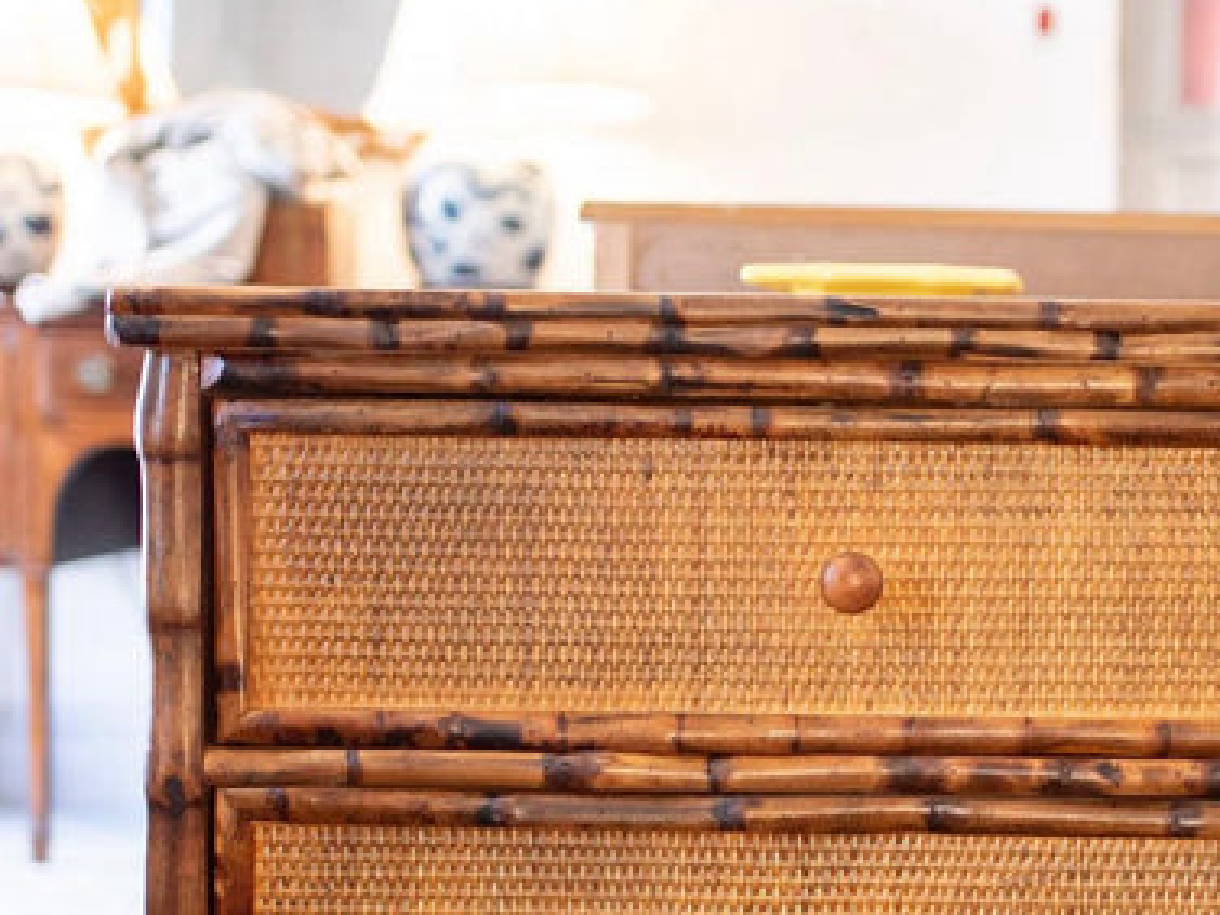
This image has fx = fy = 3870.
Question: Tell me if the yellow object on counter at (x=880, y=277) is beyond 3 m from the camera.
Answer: No.

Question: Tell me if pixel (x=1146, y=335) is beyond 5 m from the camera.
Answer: No.

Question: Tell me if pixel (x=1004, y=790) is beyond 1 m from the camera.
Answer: Yes.

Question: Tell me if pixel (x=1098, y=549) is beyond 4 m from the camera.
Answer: No.

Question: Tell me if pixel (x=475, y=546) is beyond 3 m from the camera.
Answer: No.

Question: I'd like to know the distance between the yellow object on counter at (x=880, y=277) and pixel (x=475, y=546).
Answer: Approx. 0.39 m.

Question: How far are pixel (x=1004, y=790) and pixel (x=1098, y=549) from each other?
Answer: Approx. 0.15 m.

